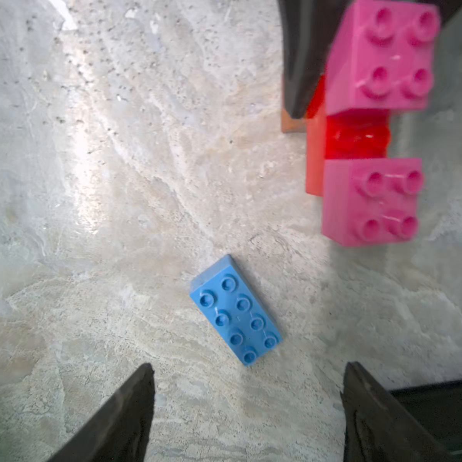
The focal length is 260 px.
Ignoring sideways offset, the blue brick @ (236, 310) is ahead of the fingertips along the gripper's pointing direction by 0.061 m.
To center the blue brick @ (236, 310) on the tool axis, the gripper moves 0.006 m left and 0.028 m down.
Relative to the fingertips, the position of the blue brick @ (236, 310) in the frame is higher.
